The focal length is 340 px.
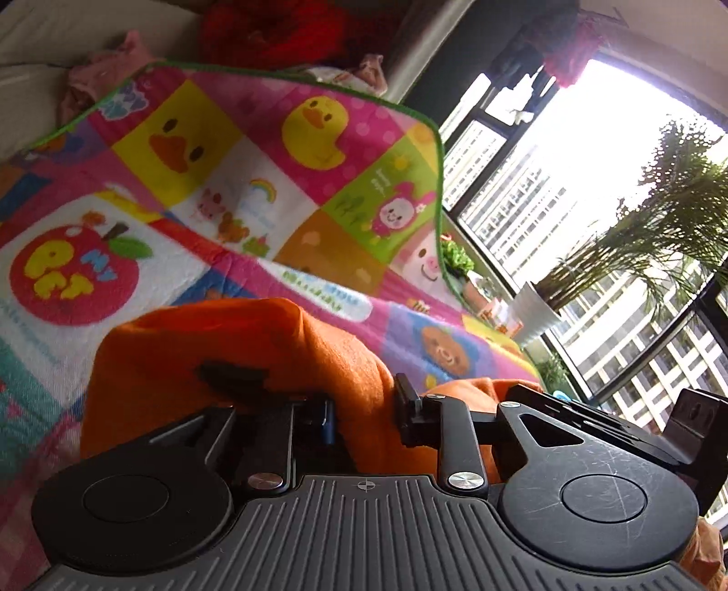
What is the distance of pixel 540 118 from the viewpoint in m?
2.315

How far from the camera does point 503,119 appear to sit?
8.512 feet

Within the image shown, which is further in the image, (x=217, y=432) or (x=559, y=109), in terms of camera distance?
(x=559, y=109)

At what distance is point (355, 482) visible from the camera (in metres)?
0.060

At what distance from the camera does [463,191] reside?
115.74 inches

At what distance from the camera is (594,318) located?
7.167 feet

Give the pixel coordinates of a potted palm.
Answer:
[645,237]

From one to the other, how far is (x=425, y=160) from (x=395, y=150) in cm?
6.5

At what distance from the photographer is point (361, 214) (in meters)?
0.616

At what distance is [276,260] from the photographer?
0.585 m

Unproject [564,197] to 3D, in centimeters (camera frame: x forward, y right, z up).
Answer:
(221.1, 154.7, 79.5)

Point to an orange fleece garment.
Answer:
(255,355)

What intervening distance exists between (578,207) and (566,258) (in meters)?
0.743

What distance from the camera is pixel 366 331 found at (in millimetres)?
378

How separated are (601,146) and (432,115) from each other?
69.78 inches

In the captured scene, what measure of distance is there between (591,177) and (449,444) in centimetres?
270.8

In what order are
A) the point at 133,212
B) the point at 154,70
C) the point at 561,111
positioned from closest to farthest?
the point at 133,212, the point at 154,70, the point at 561,111

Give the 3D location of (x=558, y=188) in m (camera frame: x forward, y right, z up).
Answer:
(2.255, 1.525, 0.876)

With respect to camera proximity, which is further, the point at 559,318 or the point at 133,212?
the point at 559,318

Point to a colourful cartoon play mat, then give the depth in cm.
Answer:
(191,191), 51.9 cm

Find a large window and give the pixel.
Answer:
[591,191]
